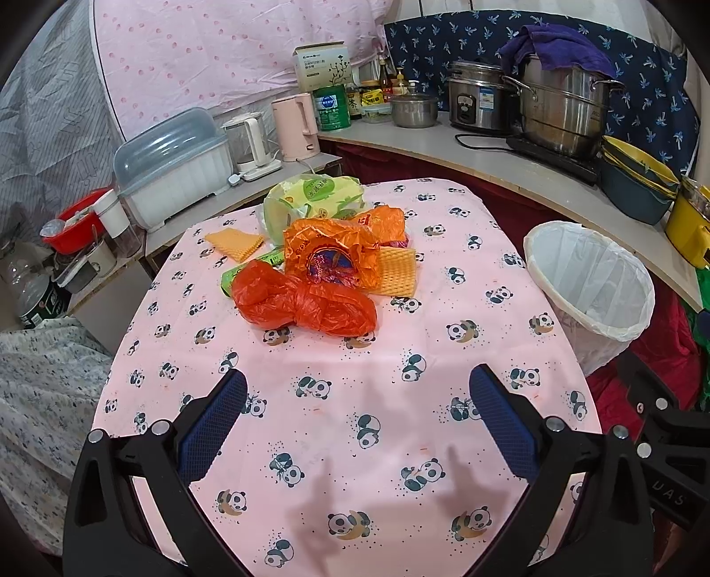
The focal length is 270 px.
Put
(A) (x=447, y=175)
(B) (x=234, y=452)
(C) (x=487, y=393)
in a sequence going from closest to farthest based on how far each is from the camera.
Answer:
(C) (x=487, y=393) → (B) (x=234, y=452) → (A) (x=447, y=175)

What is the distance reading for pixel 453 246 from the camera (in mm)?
396

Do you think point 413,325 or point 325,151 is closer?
point 413,325

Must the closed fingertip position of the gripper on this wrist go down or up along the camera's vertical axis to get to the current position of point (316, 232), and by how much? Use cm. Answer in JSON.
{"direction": "up", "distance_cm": 9.7}

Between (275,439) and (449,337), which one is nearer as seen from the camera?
(275,439)

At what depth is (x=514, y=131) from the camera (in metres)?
0.763

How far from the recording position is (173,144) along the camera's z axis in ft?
2.067

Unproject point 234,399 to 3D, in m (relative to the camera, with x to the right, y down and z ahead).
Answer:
(-0.049, 0.045, 0.095)

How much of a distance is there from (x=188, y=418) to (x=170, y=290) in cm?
47.0

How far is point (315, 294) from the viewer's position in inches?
11.29

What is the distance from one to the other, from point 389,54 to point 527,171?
1103 millimetres

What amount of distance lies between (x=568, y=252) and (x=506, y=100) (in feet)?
2.002

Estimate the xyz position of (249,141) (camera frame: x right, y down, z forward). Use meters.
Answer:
(-0.343, -0.473, 0.743)

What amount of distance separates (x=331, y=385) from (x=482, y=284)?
0.227 metres

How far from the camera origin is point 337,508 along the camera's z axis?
176 mm

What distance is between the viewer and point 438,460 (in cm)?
19.6

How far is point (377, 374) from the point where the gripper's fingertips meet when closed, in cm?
15.1

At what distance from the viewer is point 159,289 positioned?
44.3 centimetres

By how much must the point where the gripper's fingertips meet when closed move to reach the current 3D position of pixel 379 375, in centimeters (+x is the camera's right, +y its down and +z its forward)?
(2.5, 5.5, 13.9)

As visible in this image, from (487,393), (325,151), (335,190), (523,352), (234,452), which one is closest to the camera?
(487,393)

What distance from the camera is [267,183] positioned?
30.67 inches

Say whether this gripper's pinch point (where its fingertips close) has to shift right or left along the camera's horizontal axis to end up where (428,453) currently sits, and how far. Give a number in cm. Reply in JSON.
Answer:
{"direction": "right", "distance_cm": 6.4}

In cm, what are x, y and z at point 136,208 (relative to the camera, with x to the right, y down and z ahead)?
(-67.3, -24.2, 60.8)

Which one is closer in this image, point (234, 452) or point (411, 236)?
point (234, 452)

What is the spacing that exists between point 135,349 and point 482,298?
531 millimetres

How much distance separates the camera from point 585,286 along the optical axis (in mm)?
403

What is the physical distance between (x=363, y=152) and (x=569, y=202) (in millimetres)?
659
